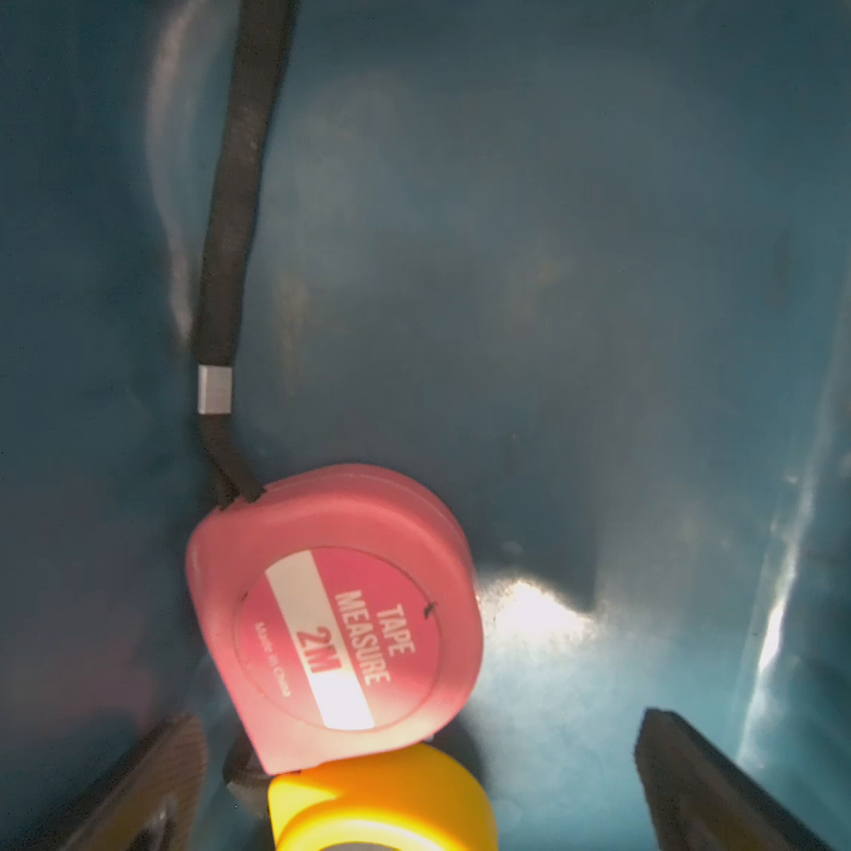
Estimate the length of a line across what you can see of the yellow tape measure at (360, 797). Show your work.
True size ≈ 5.8 cm
Edges: (269, 797), (487, 797)
Size in pixels = 487 − 269 = 218 px
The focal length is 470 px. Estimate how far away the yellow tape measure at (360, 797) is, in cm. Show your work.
Distance from the camera = focal length × true size ÷ size in pixels = 470 × 5.8 ÷ 218 = 12.5 cm
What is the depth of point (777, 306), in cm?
9.3
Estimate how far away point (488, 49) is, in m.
0.083
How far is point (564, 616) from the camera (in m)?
0.119
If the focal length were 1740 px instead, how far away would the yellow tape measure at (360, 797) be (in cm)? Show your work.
Distance from the camera = focal length × true size ÷ size in pixels = 1740 × 5.8 ÷ 218 = 46.3 cm
